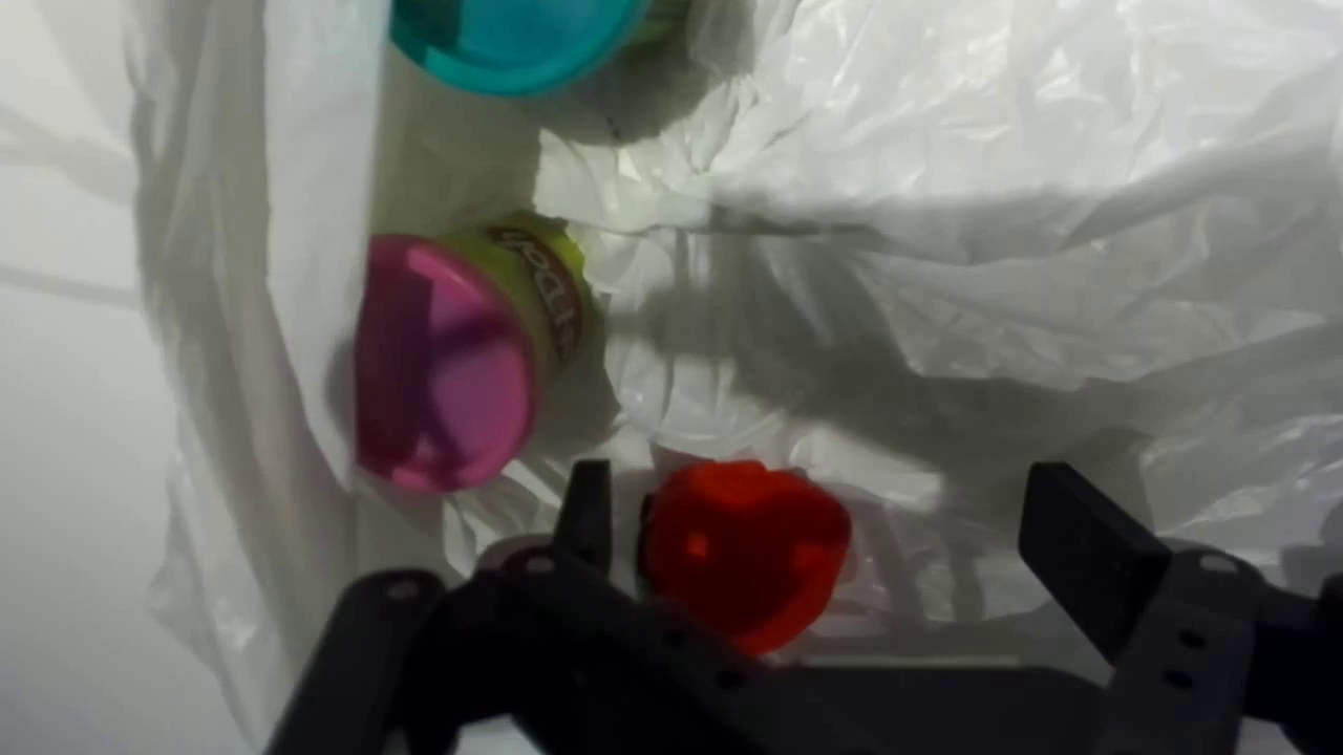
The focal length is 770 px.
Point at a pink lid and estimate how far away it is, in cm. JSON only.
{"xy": [445, 360], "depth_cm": 14.0}
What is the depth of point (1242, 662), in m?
0.088
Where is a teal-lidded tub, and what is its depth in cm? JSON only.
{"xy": [510, 48], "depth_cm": 11.4}
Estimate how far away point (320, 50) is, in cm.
10.7
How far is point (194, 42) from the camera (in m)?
0.102
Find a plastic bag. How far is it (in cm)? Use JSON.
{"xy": [953, 218], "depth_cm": 14.8}
